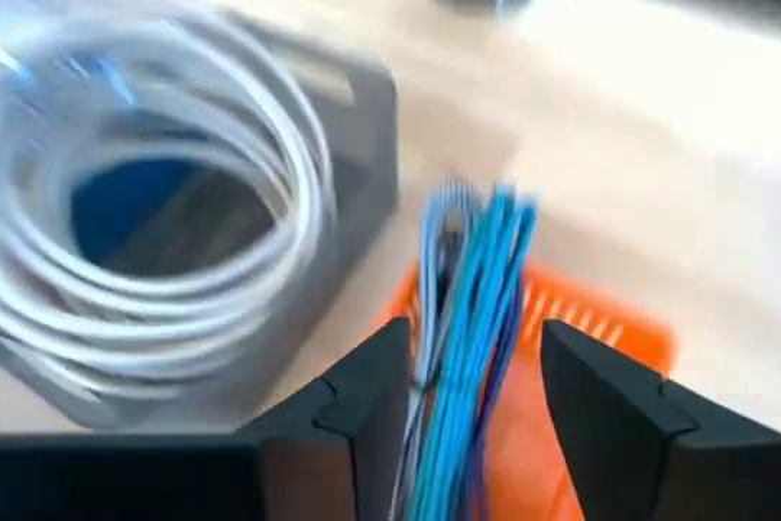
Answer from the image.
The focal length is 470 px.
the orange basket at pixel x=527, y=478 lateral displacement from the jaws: 3.1 centimetres right
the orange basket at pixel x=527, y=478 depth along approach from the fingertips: 7.1 centimetres
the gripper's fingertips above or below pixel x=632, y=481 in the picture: above
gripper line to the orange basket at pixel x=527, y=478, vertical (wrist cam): 11.5 centimetres down
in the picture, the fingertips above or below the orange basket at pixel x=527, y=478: above
